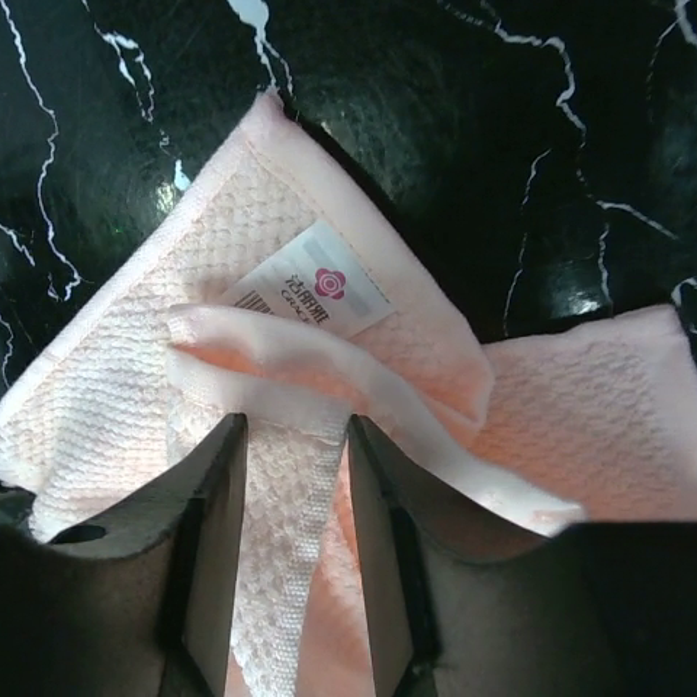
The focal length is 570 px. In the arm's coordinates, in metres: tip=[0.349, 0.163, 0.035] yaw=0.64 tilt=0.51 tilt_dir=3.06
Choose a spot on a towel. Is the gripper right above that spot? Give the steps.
Towel: at (276, 305)
Where the gripper would land: (296, 428)
Offset right in the image ≈ -0.012 m
Offset up in the image ≈ 0.027 m
Image right, in the arm's axes = (cos(yaw), sin(yaw)) = (cos(0.64), sin(0.64)) = (0.802, 0.597)
Image up, in the arm's axes = (-sin(yaw), cos(yaw)) = (-0.597, 0.802)
Move = offset right · image right + offset up · image up = -0.012 · (0.802, 0.597) + 0.027 · (-0.597, 0.802) = (-0.026, 0.014) m
New position = tip + move = (0.349, 0.163) + (-0.026, 0.014) = (0.323, 0.177) m
Distance to move = √((-0.026)² + 0.014²) = 0.030 m
Lined up (within 0.02 m)? 0.030 ≥ 0.02, so no
